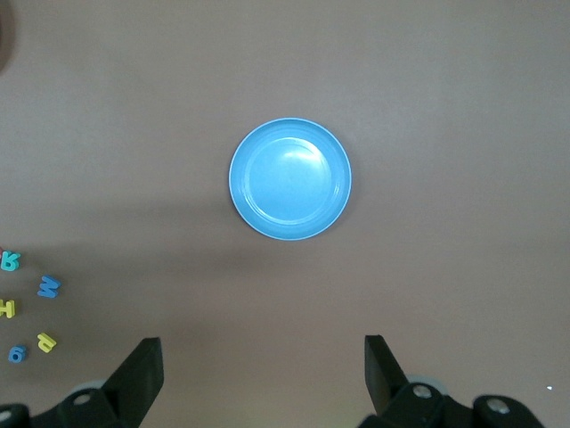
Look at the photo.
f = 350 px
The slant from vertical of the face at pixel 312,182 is 90 deg.
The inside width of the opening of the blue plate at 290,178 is 0.19 m.
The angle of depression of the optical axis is 81 deg.
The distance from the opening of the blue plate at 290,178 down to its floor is 0.02 m.
